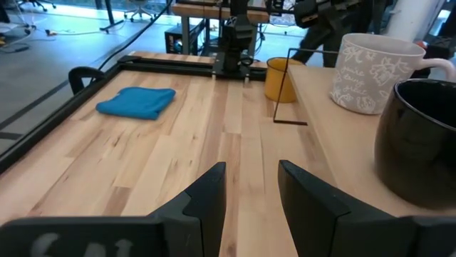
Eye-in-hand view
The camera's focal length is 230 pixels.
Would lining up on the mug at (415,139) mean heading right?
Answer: yes
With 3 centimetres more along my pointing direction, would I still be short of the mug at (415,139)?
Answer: yes
